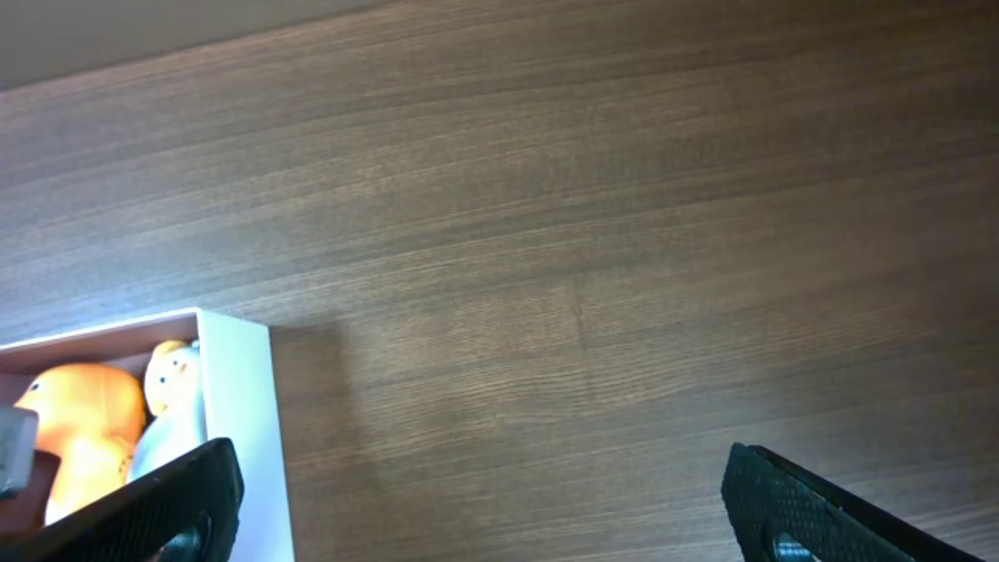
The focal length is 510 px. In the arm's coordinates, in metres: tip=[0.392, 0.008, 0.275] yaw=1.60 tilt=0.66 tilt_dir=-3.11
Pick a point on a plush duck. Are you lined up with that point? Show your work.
Plush duck: pixel (175, 434)
Going straight down, the gripper lands at: (498, 418)
Offset right in the image ≈ -0.206 m
Offset up in the image ≈ -0.011 m
Image right, in the arm's axes = (cos(yaw), sin(yaw)) = (cos(1.60), sin(1.60)) = (-0.029, 1.000)
Image up, in the arm's axes = (-sin(yaw), cos(yaw)) = (-1.000, -0.029)
Move = offset right × image right + offset up × image up = -0.206 × (-0.029, 1.000) + (-0.011) × (-1.000, -0.029) = (0.017, -0.206) m
Goal = tip + move = (0.392, 0.008) + (0.017, -0.206) = (0.409, -0.198) m
Distance to move = √(0.017² + (-0.206)²) = 0.207 m
Lined up (within 0.02 m)? 0.207 ≥ 0.02, so no
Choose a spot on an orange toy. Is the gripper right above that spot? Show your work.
Orange toy: pixel (85, 397)
Going straight down, the gripper lands at: (498, 418)
Offset right in the image ≈ -0.279 m
Offset up in the image ≈ 0.012 m
Image right, in the arm's axes = (cos(yaw), sin(yaw)) = (cos(1.60), sin(1.60)) = (-0.029, 1.000)
Image up, in the arm's axes = (-sin(yaw), cos(yaw)) = (-1.000, -0.029)
Move = offset right × image right + offset up × image up = -0.279 × (-0.029, 1.000) + 0.012 × (-1.000, -0.029) = (-0.004, -0.279) m
Goal = tip + move = (0.392, 0.008) + (-0.004, -0.279) = (0.388, -0.271) m
Distance to move = √((-0.004)² + (-0.279)²) = 0.279 m
Lined up (within 0.02 m)? 0.279 ≥ 0.02, so no
